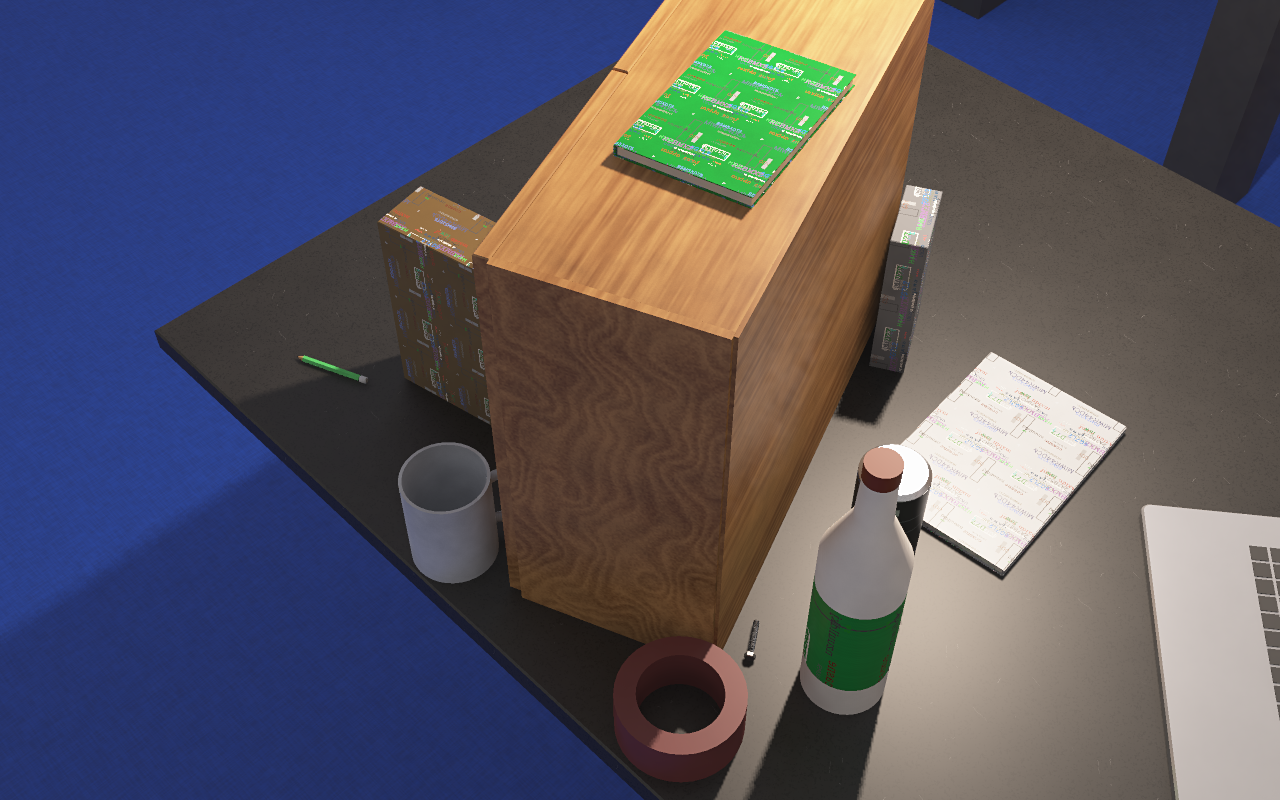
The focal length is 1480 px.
Query: Point (713, 386) is less than 45 cm from camera, true? Return a boolean.
Result: false
Query: What's the distance from my viewpoint to the bolt at (752, 642) (centimetres)? Digits only.
Result: 133
Query: quick q: point (209, 466) farther from cam than point (965, 276)? Return a boolean.
Result: true
Query: Tell me how far it is between the mug at (452, 533) and the bolt at (752, 642). Measure in centimetres. Digits only.
Result: 29
Query: distance from camera to the box at (905, 277) (centimetres)? Digits only.
Result: 146
Query: Which lies at the greater depth: point (642, 516) or point (796, 454)?
Result: point (796, 454)
Query: Checking: how far is the mug at (452, 533) from my camera right now (centimetres)? Digits only.
Result: 132
Query: Range to point (549, 589) (centimetres)? Digits only.
Result: 134
